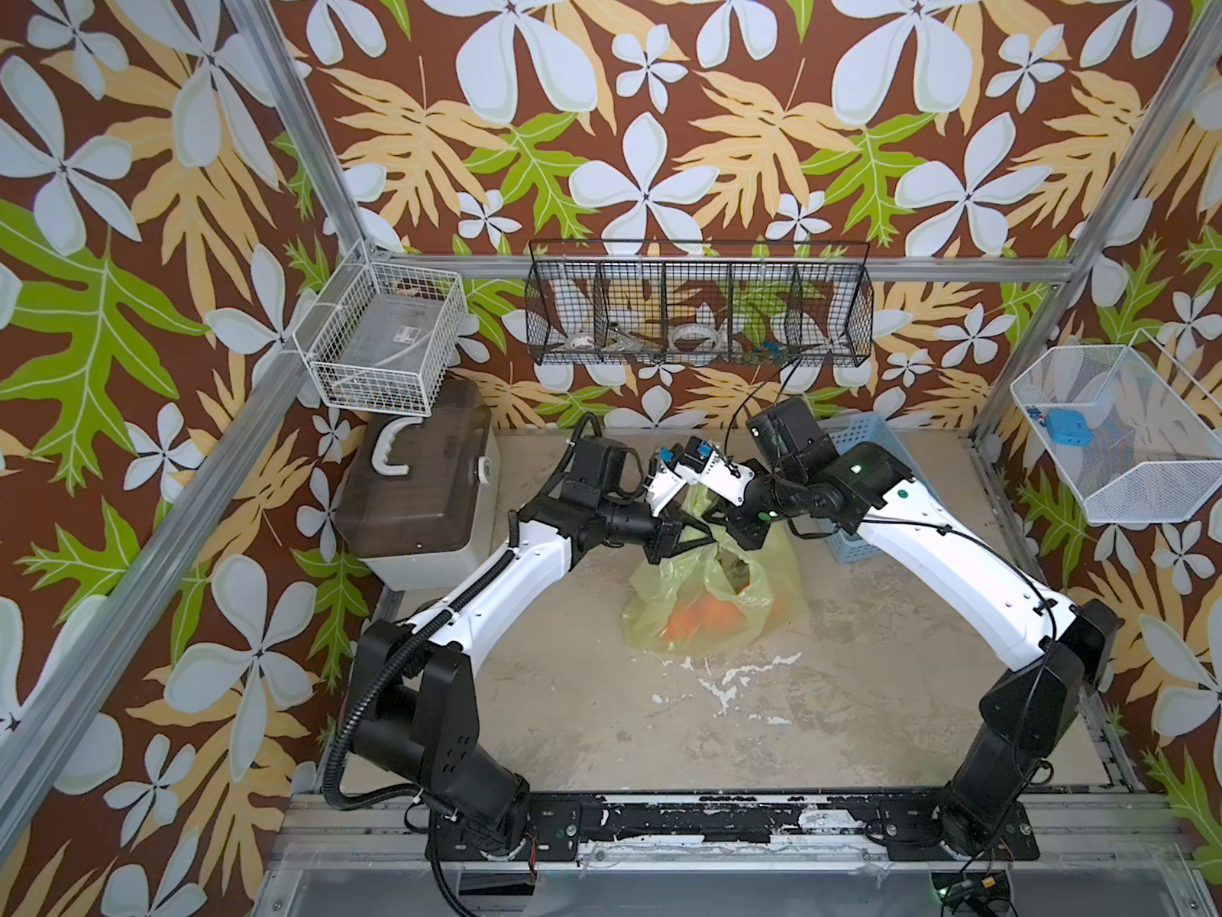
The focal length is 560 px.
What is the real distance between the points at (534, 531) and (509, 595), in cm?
9.3
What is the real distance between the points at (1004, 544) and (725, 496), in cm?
69.7
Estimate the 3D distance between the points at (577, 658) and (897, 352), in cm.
83.2
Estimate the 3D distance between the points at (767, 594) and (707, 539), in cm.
10.7
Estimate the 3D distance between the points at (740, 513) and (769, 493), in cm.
5.0
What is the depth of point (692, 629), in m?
0.85
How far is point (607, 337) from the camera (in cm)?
100.1
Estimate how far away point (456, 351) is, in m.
1.10
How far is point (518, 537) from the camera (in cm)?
58.0
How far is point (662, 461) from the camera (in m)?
0.71
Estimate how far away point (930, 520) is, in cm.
50.4
